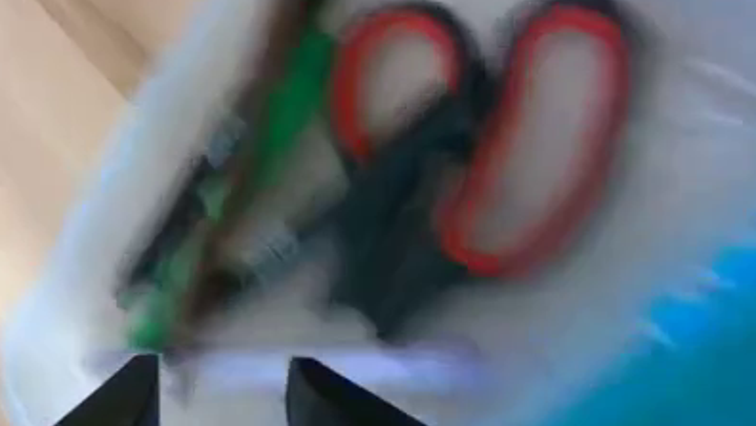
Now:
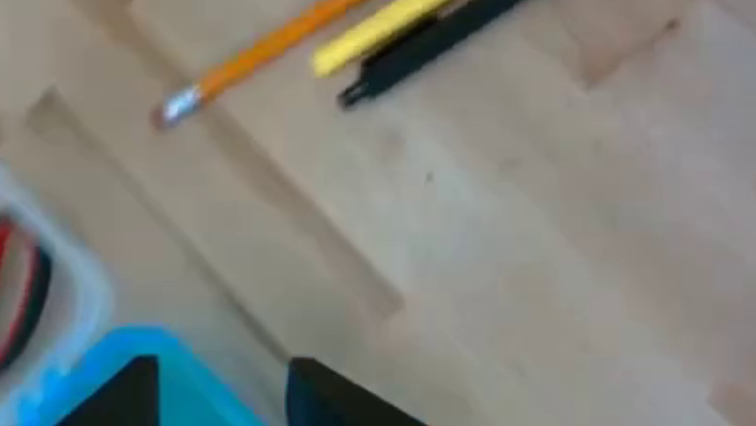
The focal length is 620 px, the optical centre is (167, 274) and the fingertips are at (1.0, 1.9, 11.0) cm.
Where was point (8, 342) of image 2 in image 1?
[549, 215]
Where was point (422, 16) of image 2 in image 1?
out of view
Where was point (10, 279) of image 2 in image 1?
[547, 110]
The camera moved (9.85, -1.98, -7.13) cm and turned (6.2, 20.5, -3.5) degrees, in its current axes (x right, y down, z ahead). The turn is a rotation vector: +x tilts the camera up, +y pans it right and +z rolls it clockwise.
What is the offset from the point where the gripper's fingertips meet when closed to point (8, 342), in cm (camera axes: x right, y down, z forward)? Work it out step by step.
Match in image 1: (549, 215)
Lens distortion: small
Corrected for the turn = (549, 215) rotated by (-6.2, -20.5, 3.5) degrees = (289, 300)
Disparity in x = 289 - 8 = 281 px
Pixels from centre = 289 - 167 = 122 px
Depth = (focal length × move right - pixels from centre × move ahead) / disparity = (620 × 9.85 - 122 × (-7.13)) / 281 = (6107 - (-869.86)) / 281 = 6976.86 / 281 = 24.8 cm
Right of the camera = (x - centre x) × depth / focal length = (8 - 167) × 24.8 / 620 = -6.4 cm
Down from the camera = (y - centre y) × depth / focal length = (342 - 274) × 24.8 / 620 = 2.7 cm
Offset = (right, down, depth) - fingertips = (-6.4, 2.7, 24.8) - (1.0, 1.9, 11.0) = (-7.4, 0.8, 13.8) cm
Between the fingers? no
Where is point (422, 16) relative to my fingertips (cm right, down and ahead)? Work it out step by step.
Match in image 1: out of view, so can't triangulate
Depth by eye ≈ 21.3 cm
Right of the camera ≈ 8.9 cm
Down from the camera ≈ -9.0 cm
Offset = (right, down, depth) - fingertips = (8.9, -9.0, 21.3) - (1.0, 1.9, 11.0) = (7.9, -10.9, 10.3) cm
Between the fingers? no
